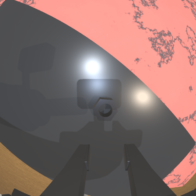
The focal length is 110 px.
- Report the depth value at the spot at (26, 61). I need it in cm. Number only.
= 15
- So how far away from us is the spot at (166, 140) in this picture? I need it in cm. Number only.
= 19
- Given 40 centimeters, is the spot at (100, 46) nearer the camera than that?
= yes
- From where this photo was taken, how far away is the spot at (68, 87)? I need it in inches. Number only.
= 6
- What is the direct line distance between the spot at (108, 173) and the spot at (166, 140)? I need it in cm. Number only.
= 15
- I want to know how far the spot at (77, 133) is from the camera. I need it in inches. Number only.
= 7
